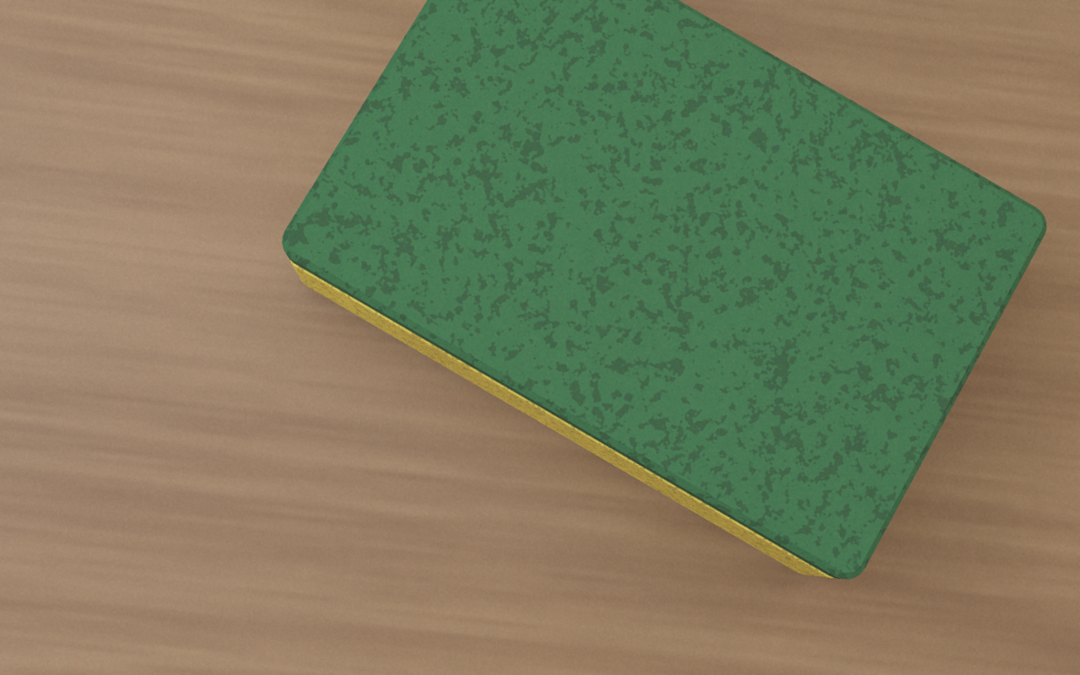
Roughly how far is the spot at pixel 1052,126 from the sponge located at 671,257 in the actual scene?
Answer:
8.2 centimeters.
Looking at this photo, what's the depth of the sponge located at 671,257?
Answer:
23.6 centimeters.
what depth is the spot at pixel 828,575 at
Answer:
23.6 centimeters.
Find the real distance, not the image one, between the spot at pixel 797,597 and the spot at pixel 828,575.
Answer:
2.4 centimeters.
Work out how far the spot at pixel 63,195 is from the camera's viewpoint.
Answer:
26.0 centimeters.
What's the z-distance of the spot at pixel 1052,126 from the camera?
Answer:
27.2 centimeters.
